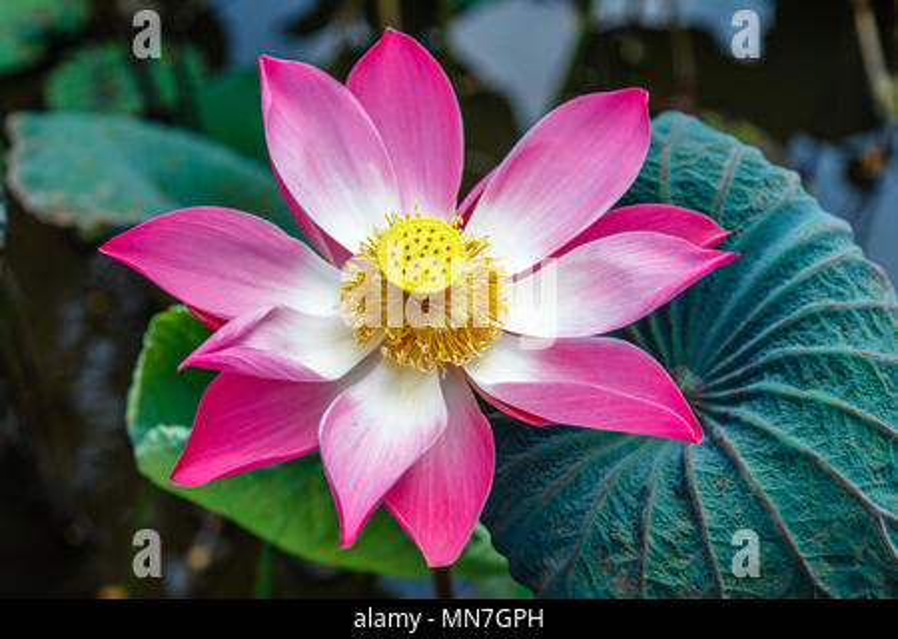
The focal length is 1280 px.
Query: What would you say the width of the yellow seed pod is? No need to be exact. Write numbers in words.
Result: thirty millimetres
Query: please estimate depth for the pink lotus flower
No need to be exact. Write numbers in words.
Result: four hundred forty-two millimetres
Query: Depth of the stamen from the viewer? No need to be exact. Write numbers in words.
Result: four hundred thirty-seven millimetres
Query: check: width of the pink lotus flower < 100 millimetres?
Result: no
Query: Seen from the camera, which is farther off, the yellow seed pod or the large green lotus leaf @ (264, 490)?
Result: the large green lotus leaf
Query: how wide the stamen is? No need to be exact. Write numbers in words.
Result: fifty-six millimetres
